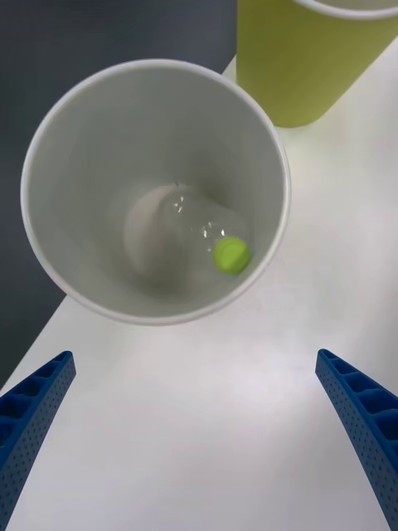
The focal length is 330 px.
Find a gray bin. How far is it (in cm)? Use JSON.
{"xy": [91, 125], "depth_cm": 27.5}
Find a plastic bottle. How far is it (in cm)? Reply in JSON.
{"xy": [200, 228], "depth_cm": 42.8}
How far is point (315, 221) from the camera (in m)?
0.478
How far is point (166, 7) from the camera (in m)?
0.513
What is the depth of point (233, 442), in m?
0.453
